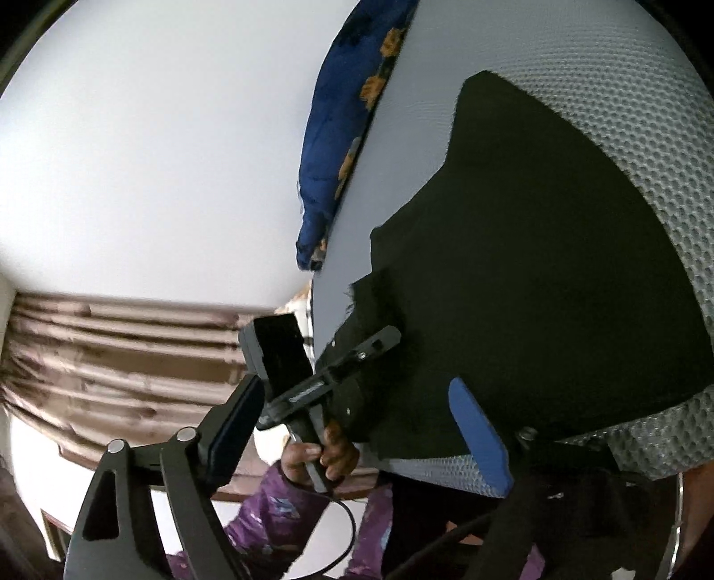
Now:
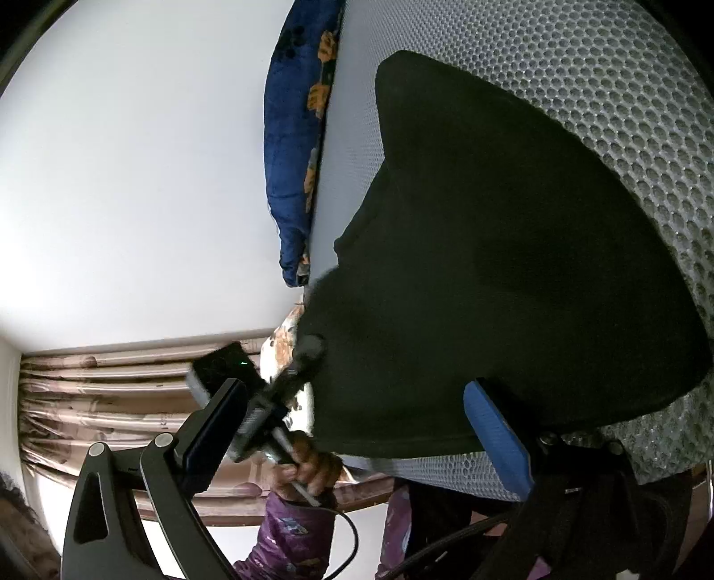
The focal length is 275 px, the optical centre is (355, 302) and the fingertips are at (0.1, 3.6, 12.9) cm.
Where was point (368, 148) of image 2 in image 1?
[417, 146]
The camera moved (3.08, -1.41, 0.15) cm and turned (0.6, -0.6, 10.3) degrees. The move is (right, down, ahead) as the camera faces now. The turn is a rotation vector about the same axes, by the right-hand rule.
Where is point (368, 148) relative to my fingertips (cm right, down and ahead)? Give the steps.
In image 1: (417, 146)
Lens distortion: too large to triangulate
Depth ≈ 26.4 cm
Right of the camera ≈ 1.4 cm
Down from the camera ≈ -16.8 cm
From the fingertips = (right, down, depth) - fingertips = (1.4, -16.8, 26.4) - (0.1, 3.6, 12.9) = (1.3, -20.4, 13.5) cm
If I closed now, would that point be between the fingertips? no
